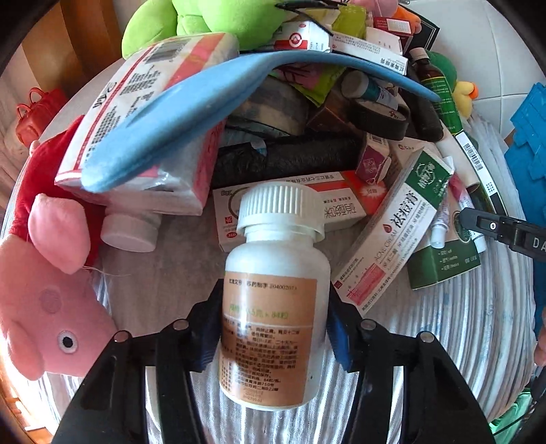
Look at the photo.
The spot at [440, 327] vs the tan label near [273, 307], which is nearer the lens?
The tan label near [273, 307] is the nearer one.
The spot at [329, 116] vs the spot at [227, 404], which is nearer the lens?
The spot at [227, 404] is the nearer one.
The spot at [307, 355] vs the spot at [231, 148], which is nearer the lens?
The spot at [307, 355] is the nearer one.
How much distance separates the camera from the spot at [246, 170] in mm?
It's about 132 mm away.
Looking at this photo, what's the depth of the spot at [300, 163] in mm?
It's 137 mm away.
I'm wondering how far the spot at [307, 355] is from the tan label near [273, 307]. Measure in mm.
27 mm or so.
